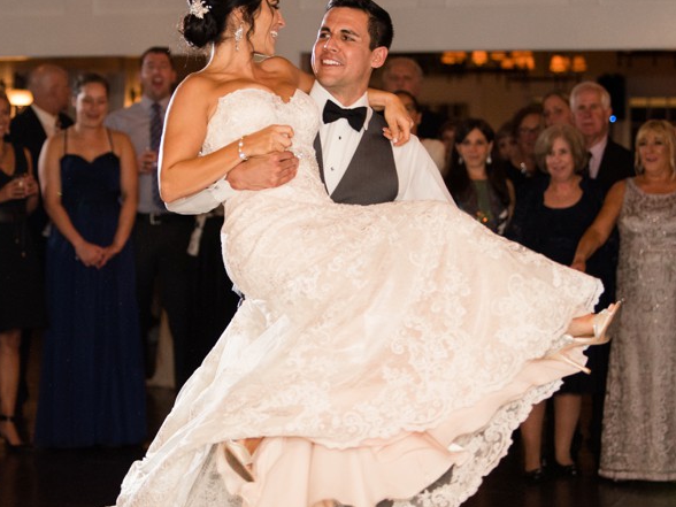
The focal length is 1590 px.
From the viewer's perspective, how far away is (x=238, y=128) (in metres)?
3.79

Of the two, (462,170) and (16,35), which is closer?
(462,170)

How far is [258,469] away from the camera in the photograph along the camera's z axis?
3521 mm

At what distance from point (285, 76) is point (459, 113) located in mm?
10838

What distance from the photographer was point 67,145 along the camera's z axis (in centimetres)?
772

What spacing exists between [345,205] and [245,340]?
41 cm

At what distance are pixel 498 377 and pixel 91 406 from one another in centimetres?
442

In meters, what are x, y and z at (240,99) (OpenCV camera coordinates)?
(-0.23, -0.37, 3.81)

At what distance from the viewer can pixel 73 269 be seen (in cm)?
774

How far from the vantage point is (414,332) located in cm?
360

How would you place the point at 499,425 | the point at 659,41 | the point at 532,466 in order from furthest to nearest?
the point at 659,41 → the point at 532,466 → the point at 499,425

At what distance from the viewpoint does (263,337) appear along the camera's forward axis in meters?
3.80

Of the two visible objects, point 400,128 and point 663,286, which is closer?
point 400,128

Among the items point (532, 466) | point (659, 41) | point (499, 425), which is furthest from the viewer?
point (659, 41)

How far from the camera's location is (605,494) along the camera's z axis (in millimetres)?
6814

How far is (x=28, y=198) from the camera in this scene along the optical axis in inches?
312

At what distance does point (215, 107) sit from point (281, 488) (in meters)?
0.94

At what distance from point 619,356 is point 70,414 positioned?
8.58 ft

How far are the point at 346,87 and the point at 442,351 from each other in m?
0.96

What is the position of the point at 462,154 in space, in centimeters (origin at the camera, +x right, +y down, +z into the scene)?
(59, -46, 753)

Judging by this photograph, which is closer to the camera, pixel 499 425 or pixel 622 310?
pixel 499 425

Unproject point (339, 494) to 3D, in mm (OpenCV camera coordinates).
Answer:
(4, 531, 3505)

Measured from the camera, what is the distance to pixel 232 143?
3.72 metres
